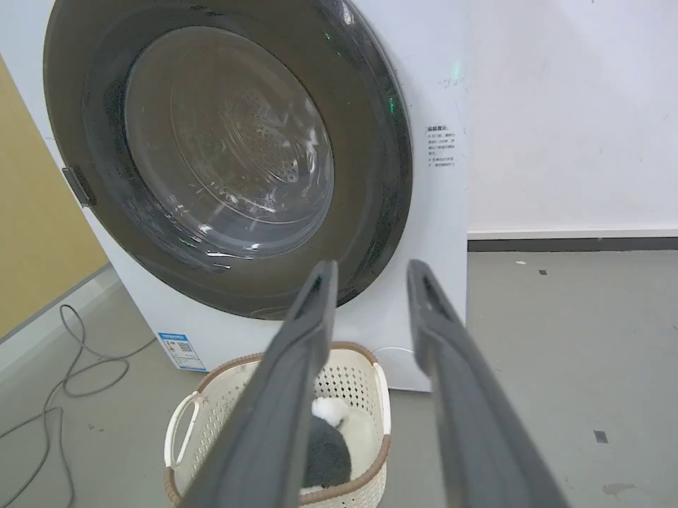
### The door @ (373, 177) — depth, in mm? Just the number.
388

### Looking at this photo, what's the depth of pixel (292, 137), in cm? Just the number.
46.0

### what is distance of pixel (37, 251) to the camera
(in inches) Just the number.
40.4

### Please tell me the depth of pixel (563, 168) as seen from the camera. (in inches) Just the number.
32.1

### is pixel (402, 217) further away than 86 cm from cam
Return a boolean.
False

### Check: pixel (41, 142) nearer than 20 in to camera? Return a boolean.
False

